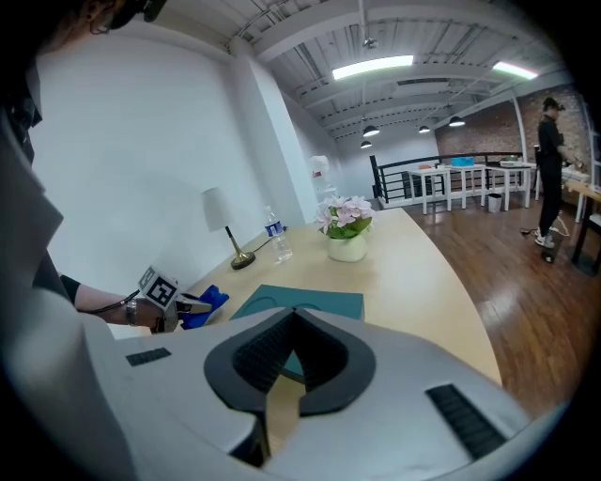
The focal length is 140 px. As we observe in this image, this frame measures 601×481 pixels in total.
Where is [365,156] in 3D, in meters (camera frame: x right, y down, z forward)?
(2.503, -3.007, 4.481)

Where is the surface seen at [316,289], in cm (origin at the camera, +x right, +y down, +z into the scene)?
(5.3, 14.0, 37.0)

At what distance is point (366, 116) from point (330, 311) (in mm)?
5651

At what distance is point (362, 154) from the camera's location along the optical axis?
4.52m

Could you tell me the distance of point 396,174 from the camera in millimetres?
3180

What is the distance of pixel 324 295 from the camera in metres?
0.25

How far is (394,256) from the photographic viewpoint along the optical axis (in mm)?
371

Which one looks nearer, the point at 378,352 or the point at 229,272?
the point at 378,352

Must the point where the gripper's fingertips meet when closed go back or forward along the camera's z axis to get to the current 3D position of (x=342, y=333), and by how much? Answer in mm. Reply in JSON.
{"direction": "back", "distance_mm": 40}

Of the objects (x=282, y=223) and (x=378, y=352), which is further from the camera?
(x=282, y=223)

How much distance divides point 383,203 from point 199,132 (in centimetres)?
360.2

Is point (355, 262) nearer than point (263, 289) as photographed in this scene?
No

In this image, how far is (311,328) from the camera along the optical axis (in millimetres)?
81

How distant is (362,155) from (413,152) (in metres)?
1.88

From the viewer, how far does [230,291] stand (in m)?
0.49

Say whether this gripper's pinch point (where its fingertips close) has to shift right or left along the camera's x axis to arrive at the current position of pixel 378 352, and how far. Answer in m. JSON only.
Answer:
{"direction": "right", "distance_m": 0.044}

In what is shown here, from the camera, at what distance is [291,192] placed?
1244 millimetres

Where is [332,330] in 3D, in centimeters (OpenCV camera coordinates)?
(2.0, 5.2, 7.1)

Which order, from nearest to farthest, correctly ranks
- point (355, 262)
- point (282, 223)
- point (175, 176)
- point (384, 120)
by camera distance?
1. point (355, 262)
2. point (175, 176)
3. point (282, 223)
4. point (384, 120)

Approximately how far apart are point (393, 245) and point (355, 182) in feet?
17.86

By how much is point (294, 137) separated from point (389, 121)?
4.80 meters

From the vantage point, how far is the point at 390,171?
11.328 ft

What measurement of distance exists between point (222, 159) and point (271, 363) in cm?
116.8

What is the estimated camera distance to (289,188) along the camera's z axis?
123.6cm

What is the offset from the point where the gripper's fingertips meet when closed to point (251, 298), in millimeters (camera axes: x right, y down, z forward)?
(-102, 88, 203)

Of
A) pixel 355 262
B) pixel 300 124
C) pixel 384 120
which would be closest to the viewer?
pixel 355 262

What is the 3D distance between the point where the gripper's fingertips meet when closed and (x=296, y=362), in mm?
123
